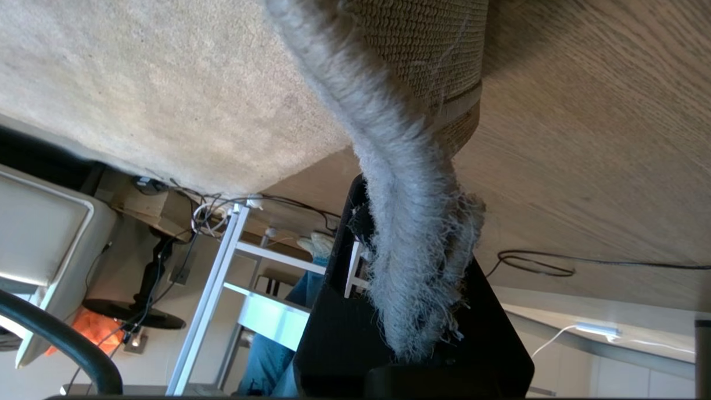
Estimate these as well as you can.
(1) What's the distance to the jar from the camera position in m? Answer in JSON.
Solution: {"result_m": null}
(2) How far is the cream padded seat located at 33,232 away from the spot at 165,319 in m? Answer in JSON.
Solution: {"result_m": 0.790}
